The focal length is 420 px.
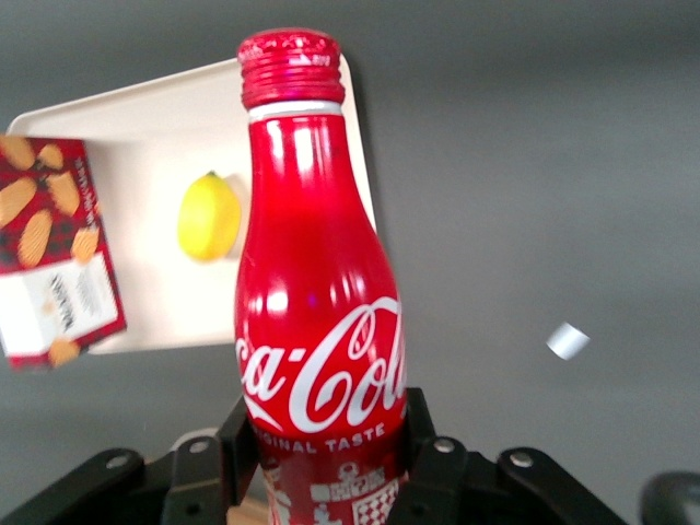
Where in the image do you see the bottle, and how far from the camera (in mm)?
(314, 284), 97 mm

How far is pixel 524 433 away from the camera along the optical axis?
0.411 m

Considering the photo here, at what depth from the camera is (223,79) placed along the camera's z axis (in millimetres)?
392

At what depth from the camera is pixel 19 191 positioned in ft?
1.208

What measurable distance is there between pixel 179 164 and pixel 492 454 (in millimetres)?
429

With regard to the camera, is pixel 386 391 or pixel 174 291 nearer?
pixel 386 391

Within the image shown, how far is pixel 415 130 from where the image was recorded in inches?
14.55

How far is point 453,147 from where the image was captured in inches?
14.42

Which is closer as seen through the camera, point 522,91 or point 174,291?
point 522,91

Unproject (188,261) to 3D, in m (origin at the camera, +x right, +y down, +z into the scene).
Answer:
(-0.175, -0.001, 0.443)

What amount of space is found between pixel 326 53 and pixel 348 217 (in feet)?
0.130

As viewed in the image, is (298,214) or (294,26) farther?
(294,26)

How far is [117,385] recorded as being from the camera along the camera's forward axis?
500 millimetres

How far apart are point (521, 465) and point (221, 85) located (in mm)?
401

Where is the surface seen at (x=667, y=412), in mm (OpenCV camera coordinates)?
(284, 136, 380)

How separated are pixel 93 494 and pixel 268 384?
0.138 ft

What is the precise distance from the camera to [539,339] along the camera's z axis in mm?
388

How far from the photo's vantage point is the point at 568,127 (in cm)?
34.5
